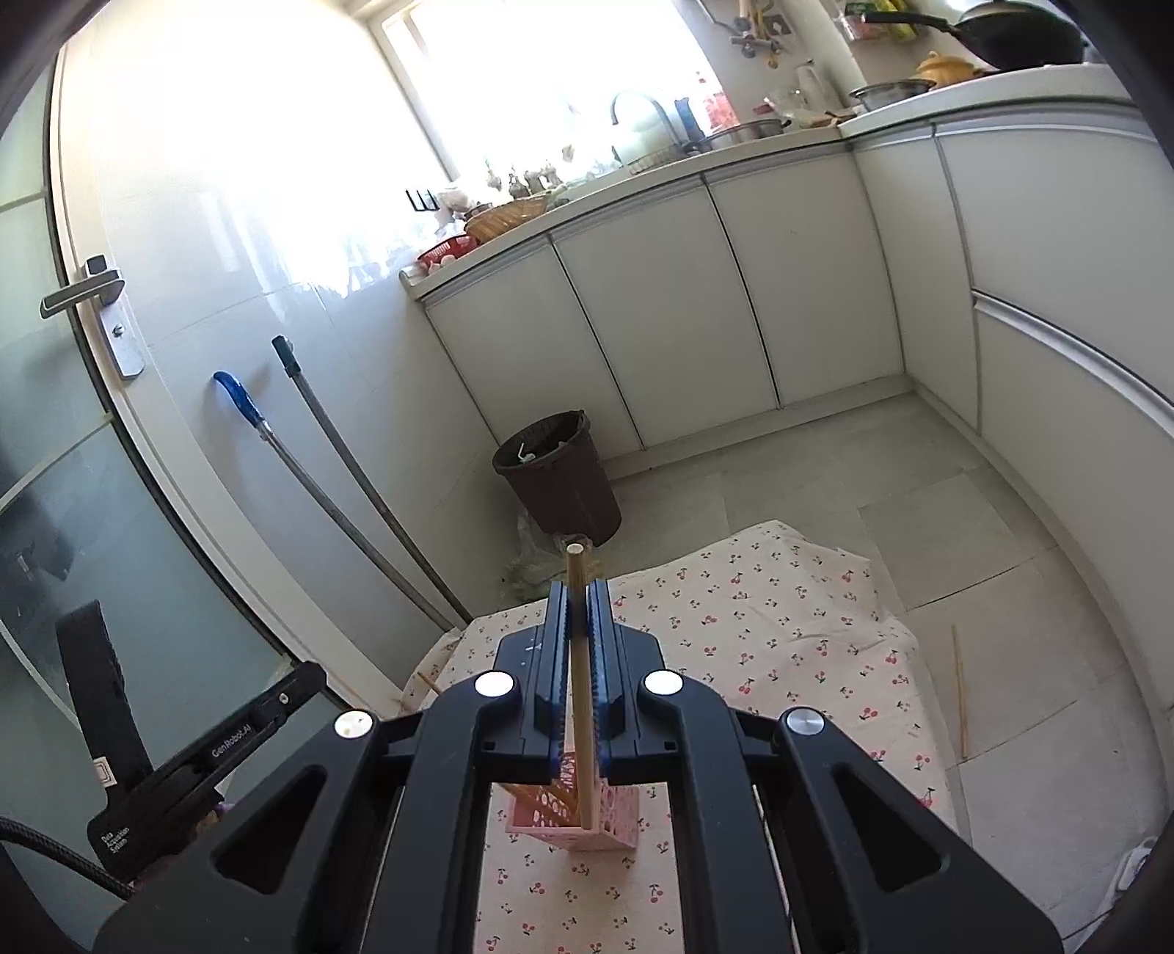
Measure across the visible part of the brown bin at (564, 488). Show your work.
Physical size ≈ 21.6 cm
Opposite edges: (518, 499), (603, 470)
Size in pixels = √((603 - 518)² + (499 - 470)²) = 90 px
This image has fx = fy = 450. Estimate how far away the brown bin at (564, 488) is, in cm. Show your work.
Depth = focal length × physical size / size in pixels = 450 × 21.6 / 90 = 108.0 cm
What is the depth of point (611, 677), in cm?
8.0
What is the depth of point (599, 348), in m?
1.123
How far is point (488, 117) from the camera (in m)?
1.305
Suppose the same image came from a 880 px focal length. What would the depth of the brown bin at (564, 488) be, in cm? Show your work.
Depth = focal length × physical size / size in pixels = 880 × 21.6 / 90 = 211.2 cm
